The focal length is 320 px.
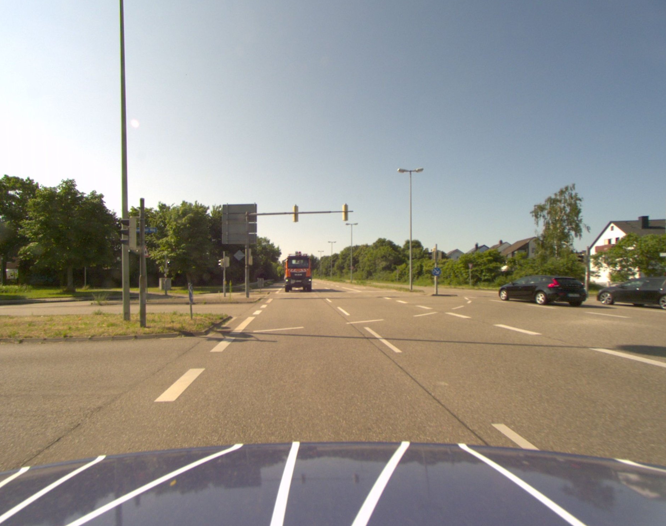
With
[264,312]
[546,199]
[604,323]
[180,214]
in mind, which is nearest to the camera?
[604,323]

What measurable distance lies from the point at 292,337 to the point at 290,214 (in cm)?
1539

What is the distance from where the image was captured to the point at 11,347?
664 centimetres

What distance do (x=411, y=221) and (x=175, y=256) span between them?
23175 mm

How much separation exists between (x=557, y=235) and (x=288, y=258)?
3618 centimetres

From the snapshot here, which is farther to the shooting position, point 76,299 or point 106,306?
point 76,299

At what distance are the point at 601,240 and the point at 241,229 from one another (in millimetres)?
68671

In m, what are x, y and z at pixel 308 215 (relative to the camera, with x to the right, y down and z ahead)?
(-1.96, -3.45, 23.77)

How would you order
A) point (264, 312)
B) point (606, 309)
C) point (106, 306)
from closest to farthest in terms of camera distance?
1. point (264, 312)
2. point (606, 309)
3. point (106, 306)

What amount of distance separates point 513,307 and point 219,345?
522 inches

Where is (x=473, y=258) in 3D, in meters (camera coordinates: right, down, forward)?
(18.23, -0.51, 45.67)

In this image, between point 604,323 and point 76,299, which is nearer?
point 604,323

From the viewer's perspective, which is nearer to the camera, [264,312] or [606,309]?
[264,312]

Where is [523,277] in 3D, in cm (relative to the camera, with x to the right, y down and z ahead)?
(2248, 189, 4202)

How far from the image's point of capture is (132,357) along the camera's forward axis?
6241 millimetres

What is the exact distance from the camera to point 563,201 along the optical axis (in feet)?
145

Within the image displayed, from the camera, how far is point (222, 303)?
1843cm

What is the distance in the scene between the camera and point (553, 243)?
4529cm

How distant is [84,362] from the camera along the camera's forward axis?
577cm

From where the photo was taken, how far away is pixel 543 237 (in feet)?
148

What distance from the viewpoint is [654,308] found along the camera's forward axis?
17593 mm

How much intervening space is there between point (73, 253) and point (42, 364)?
24505 mm

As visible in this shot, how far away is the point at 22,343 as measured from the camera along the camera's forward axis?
6796mm
